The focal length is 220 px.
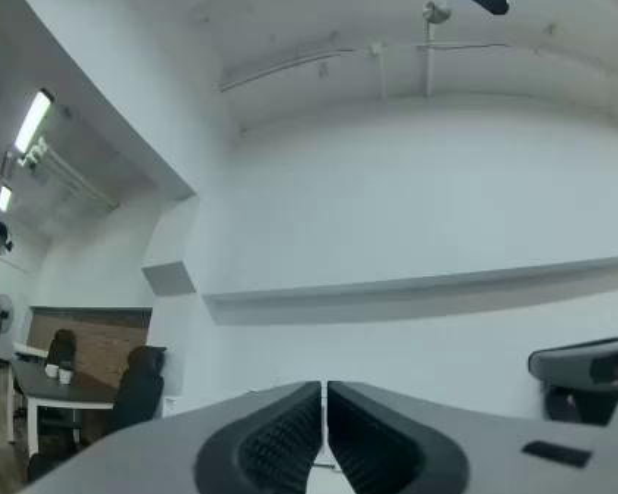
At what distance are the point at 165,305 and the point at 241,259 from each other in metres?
0.590

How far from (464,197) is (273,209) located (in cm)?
104.9

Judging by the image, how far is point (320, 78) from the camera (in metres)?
1.554

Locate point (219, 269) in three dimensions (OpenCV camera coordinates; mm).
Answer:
(-519, 126, 1231)

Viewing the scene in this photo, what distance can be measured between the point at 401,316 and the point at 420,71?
5.821 ft

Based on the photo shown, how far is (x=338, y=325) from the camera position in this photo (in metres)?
1.028

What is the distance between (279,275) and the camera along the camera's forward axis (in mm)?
1078

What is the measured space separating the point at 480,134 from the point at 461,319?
1.176 metres

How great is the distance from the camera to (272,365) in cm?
103.1

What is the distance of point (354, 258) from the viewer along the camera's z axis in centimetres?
99.6

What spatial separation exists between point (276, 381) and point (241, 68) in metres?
2.356

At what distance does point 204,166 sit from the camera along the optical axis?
1493 millimetres

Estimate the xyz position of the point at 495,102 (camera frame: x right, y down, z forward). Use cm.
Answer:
(142.9, -117.7, 125.6)

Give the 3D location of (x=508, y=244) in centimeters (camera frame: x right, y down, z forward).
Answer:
(88.5, -2.8, 77.8)

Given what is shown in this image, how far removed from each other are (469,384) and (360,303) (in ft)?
2.061

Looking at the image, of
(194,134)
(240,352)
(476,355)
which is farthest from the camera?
(194,134)

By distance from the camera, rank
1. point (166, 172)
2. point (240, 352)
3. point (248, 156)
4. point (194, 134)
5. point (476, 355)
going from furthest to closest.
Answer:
1. point (248, 156)
2. point (194, 134)
3. point (166, 172)
4. point (240, 352)
5. point (476, 355)

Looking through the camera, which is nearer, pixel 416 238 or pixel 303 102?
pixel 416 238

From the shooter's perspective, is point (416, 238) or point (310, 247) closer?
point (416, 238)

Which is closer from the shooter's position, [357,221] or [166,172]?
[357,221]

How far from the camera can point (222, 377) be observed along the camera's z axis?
1.076m

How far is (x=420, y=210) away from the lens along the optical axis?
1003mm

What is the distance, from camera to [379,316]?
986mm
